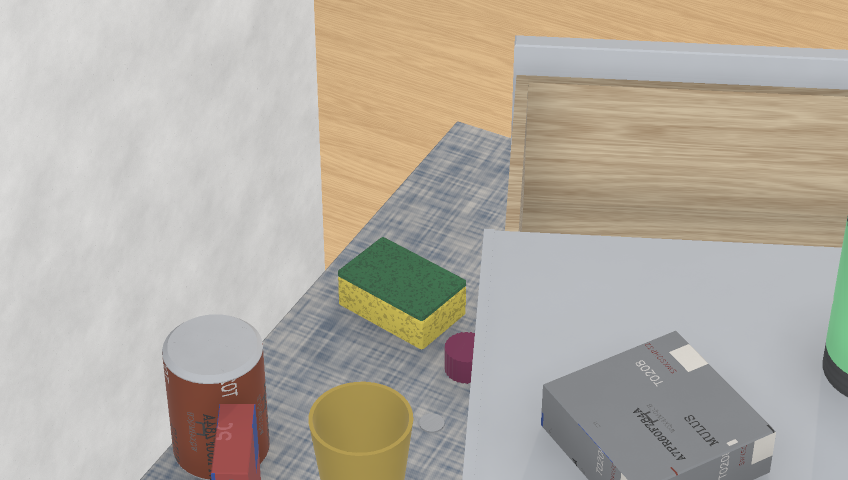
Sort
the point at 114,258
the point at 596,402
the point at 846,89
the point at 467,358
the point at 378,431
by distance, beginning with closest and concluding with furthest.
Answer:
the point at 596,402
the point at 846,89
the point at 378,431
the point at 467,358
the point at 114,258

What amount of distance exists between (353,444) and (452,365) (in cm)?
14.4

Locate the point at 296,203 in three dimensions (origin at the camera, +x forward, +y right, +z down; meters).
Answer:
(1.991, -0.127, -0.036)

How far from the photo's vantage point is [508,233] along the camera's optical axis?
111.9 cm

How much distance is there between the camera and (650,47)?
1.274 meters

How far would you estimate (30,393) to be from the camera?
1649mm

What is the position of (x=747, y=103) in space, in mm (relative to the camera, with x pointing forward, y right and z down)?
(1282, 207, -87)

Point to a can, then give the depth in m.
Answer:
[210, 380], 1.448 m

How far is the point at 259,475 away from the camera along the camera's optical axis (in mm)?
1494

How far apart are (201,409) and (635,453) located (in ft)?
1.908

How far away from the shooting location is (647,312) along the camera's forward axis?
106.8cm

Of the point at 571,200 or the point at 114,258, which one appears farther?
the point at 114,258

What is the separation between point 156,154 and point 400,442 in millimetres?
431

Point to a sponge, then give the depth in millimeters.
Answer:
[402, 292], 1627 millimeters

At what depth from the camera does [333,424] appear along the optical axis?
57.52 inches

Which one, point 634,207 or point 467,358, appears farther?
point 467,358

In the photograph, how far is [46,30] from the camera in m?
1.509

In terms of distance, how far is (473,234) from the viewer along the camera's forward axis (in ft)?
5.721

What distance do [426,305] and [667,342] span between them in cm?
62.0
